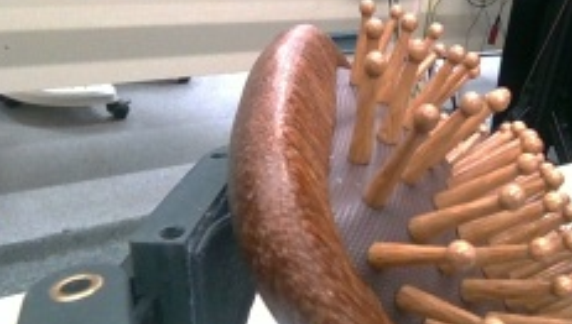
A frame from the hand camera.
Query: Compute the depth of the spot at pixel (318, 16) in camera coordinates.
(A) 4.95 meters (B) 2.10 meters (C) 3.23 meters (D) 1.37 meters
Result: D
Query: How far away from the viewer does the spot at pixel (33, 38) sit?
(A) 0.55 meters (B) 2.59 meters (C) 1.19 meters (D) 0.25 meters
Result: C
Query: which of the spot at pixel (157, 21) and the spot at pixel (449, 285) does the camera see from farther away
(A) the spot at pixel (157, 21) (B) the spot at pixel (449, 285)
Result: A
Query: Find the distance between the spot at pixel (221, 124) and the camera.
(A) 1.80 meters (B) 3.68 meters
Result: A
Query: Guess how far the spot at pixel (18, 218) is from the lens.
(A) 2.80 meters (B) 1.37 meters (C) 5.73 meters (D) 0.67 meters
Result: B
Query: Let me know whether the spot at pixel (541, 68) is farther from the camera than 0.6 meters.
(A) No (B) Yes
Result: B
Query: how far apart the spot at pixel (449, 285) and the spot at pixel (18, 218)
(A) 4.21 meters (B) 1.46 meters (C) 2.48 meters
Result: B
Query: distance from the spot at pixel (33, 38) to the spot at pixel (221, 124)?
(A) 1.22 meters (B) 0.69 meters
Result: B
